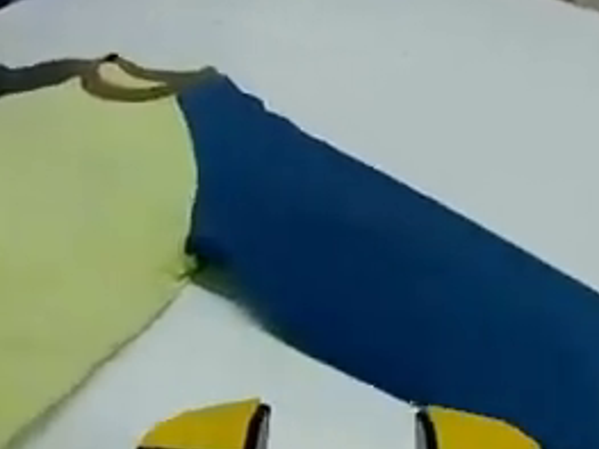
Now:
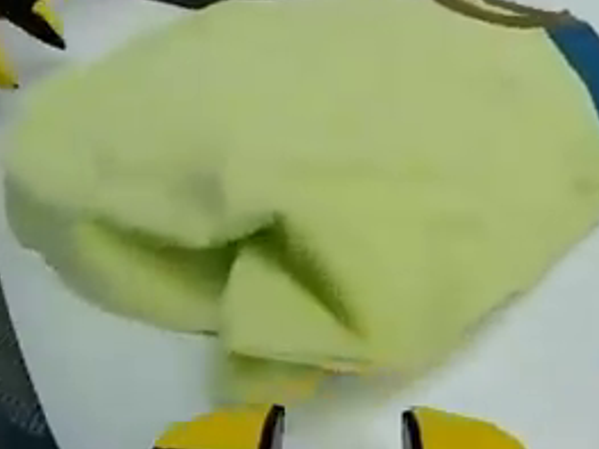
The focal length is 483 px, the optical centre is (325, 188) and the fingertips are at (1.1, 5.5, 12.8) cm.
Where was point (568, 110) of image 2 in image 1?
[169, 185]
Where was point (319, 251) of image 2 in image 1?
out of view
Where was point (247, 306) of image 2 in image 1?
out of view
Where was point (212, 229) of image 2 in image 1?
out of view
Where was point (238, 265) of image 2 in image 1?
out of view
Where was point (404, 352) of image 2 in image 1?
out of view
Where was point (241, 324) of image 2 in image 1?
out of view
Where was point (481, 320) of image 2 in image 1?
[22, 432]
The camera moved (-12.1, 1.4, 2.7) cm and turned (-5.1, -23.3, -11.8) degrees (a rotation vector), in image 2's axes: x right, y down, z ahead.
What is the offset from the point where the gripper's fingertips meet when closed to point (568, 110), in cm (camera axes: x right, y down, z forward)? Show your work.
Match in image 1: (169, 185)
Lens distortion: too large to triangulate
Estimated depth ≈ 26.2 cm
Right of the camera ≈ 14.6 cm
Down from the camera ≈ -4.7 cm
Offset = (right, down, depth) - fingertips = (14.6, -4.7, 26.2) - (1.1, 5.5, 12.8) = (13.5, -10.2, 13.4) cm
Between the fingers? no
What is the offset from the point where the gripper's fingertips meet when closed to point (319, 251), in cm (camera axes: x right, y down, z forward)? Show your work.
Match in image 1: out of view, so can't triangulate
Estimated depth ≈ 17.7 cm
Right of the camera = (x - centre x) * depth / focal length = (319 - 325) * 17.7 / 483 = -0.2 cm
Down from the camera = (y - centre y) * depth / focal length = (251 - 188) * 17.7 / 483 = 2.3 cm
Offset = (right, down, depth) - fingertips = (-0.2, 2.3, 17.7) - (1.1, 5.5, 12.8) = (-1.3, -3.2, 4.9) cm
Between the fingers? no
